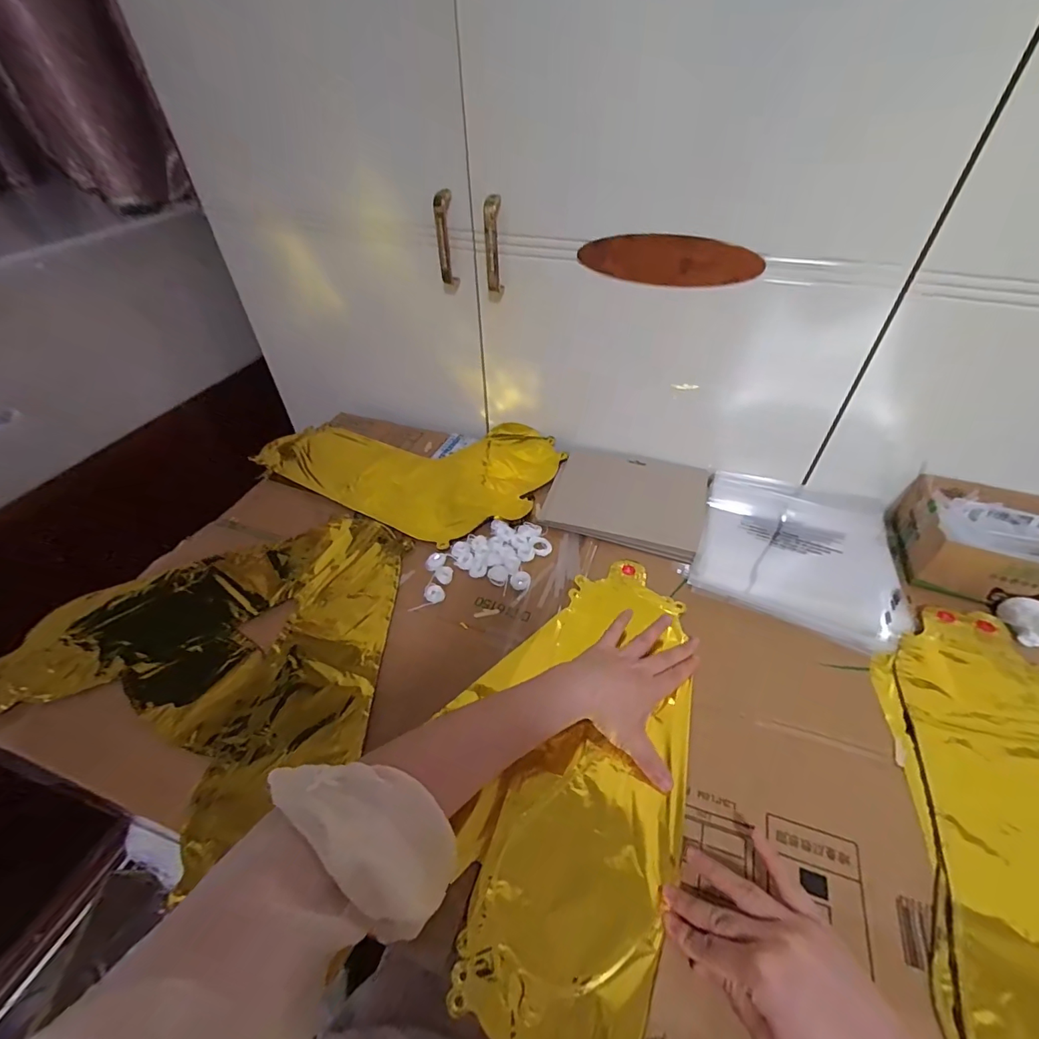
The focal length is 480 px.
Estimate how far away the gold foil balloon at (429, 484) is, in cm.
69.9
